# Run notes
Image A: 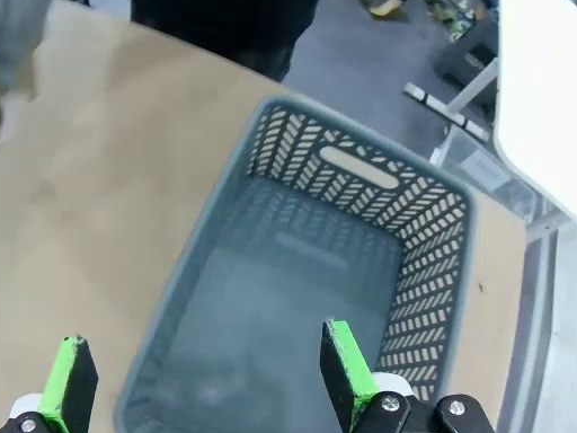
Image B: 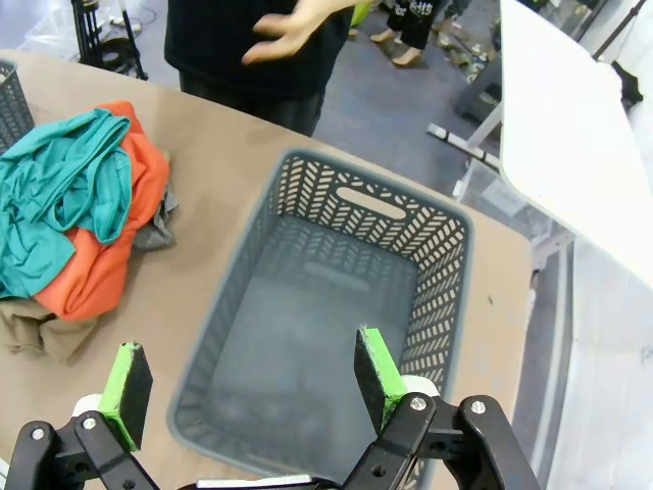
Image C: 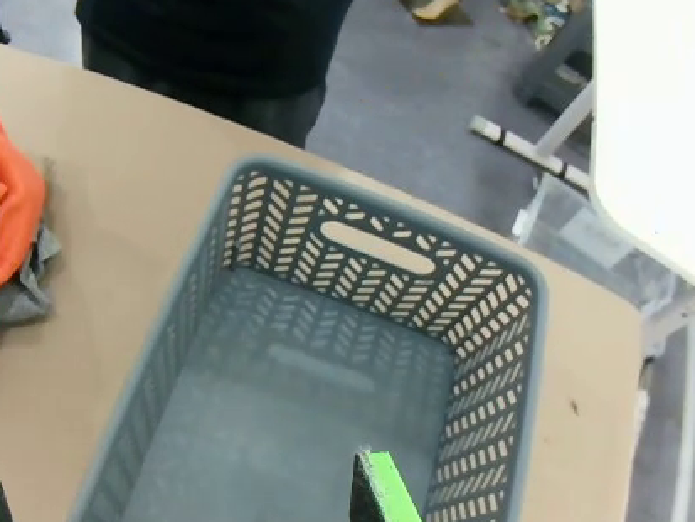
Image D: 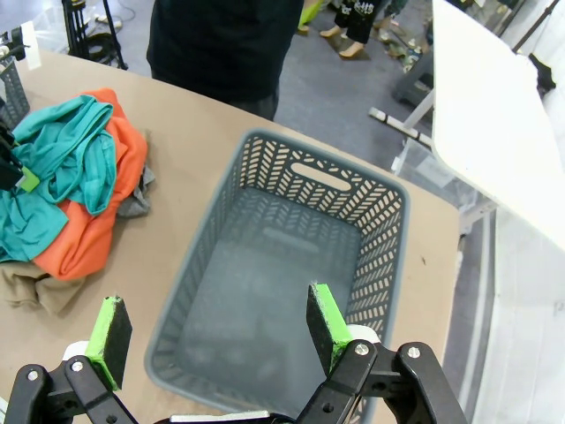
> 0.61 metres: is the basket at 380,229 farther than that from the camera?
No.
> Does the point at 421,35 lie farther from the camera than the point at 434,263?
Yes.
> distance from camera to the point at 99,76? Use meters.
0.513 metres.
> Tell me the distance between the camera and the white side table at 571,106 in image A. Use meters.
0.775 metres.
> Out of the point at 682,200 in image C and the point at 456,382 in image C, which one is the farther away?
The point at 682,200 in image C.
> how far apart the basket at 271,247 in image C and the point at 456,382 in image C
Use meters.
0.174 metres.
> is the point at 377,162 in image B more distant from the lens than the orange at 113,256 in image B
Yes.
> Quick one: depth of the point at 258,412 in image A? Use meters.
0.351 metres.
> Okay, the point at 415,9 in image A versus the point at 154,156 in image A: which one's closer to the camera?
The point at 154,156 in image A.
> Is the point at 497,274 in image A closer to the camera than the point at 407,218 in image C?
No.
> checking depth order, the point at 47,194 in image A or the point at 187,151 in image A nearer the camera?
The point at 47,194 in image A.
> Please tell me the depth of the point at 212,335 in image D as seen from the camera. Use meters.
0.380 metres.
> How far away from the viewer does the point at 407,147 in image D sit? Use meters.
1.596 metres.
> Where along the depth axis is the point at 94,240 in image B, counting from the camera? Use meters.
0.316 metres.
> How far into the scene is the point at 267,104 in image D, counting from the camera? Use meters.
0.704 metres.
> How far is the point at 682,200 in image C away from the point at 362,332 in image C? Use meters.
0.514 metres.
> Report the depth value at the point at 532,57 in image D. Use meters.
1.408 metres.
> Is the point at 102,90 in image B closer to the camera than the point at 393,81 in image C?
Yes.
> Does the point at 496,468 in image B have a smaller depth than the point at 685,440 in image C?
Yes.
